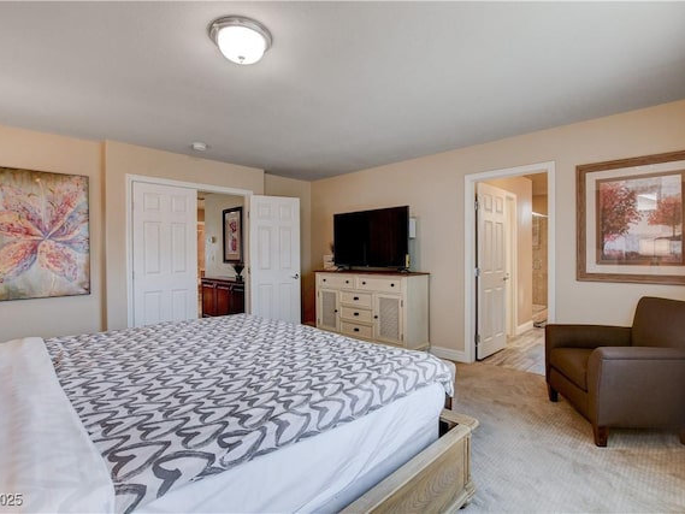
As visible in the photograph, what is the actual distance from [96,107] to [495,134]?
11.3 feet

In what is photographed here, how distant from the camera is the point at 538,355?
4139 mm

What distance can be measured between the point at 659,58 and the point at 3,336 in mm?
5317

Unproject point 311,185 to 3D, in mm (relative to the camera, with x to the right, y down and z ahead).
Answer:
(-513, -1159, 5726)

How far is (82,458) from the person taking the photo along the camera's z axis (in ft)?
2.85

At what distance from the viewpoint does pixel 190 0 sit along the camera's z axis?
5.16ft

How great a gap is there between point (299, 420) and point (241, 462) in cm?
21

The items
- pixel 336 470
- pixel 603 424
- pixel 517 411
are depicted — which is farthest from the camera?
pixel 517 411

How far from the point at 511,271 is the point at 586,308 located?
179cm

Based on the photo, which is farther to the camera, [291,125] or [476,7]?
[291,125]

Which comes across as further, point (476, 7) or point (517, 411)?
point (517, 411)

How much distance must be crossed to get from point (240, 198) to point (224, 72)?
11.4 feet

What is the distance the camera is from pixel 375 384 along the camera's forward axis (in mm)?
1429

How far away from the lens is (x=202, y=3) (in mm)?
1591

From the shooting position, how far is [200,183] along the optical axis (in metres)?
4.17

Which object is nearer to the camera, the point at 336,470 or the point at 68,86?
the point at 336,470

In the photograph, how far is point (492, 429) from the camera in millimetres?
2406

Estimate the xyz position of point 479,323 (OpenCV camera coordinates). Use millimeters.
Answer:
(1542, 743, 3971)

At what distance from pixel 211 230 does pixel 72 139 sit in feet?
9.95

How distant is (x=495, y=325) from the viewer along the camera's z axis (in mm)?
4255

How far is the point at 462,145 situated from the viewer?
3.76 meters

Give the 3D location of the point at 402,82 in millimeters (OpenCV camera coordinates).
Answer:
(400, -1164, 2347)

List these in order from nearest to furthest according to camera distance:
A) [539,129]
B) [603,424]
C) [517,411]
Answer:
[603,424]
[517,411]
[539,129]
